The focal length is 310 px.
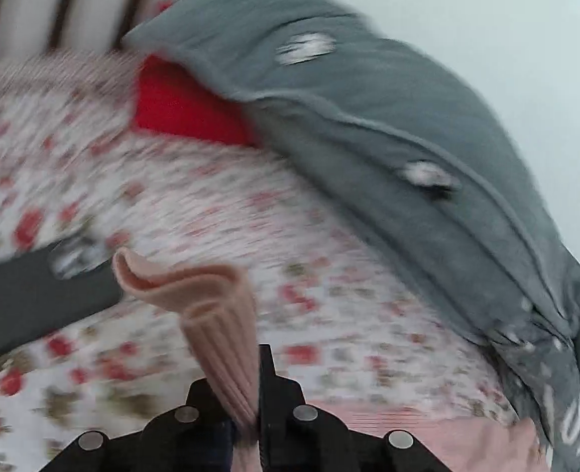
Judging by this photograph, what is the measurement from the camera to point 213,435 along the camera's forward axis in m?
0.064

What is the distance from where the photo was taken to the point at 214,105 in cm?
45.9

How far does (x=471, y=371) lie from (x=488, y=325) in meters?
0.070

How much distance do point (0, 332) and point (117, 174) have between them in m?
0.214

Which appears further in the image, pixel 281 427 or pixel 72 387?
pixel 72 387

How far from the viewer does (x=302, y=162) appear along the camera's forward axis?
1.542 feet

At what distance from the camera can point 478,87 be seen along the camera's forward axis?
23.35 inches

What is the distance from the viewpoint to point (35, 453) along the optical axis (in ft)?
0.282

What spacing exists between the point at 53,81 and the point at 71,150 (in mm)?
212

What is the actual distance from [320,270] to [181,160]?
0.229 m

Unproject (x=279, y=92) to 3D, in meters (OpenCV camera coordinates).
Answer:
(-0.008, -0.188, 0.376)

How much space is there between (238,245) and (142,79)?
0.344 metres

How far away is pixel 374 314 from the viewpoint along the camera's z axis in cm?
33.5

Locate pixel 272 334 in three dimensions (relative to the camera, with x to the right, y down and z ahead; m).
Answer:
(-0.013, 0.078, 0.239)

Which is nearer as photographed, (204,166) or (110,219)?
(110,219)

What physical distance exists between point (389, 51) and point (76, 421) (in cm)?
59.0

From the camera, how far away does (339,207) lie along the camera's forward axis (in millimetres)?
482

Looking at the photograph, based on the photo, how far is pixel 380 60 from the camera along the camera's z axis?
397mm

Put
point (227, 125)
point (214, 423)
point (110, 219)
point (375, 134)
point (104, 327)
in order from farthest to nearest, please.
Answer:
point (227, 125) > point (375, 134) > point (110, 219) > point (104, 327) > point (214, 423)

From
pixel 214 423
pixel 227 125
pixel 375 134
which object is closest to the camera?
pixel 214 423

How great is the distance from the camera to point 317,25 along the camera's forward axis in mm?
410

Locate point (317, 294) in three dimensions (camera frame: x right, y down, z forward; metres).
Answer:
(0.029, 0.059, 0.312)

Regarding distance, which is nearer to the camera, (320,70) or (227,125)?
(320,70)
